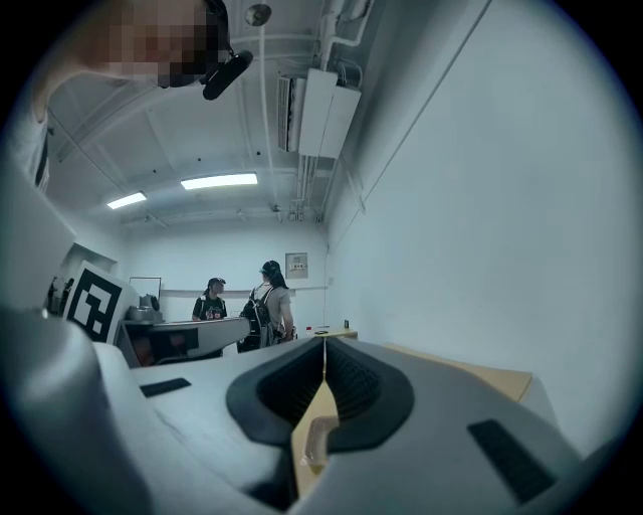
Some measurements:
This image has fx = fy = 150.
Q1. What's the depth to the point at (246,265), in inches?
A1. 120.4

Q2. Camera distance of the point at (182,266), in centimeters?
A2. 273.8

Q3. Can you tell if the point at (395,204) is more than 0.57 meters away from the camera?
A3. yes

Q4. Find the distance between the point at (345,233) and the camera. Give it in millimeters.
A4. 2301

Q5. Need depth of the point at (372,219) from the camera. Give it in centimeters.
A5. 145.7

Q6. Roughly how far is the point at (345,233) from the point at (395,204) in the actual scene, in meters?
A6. 1.241

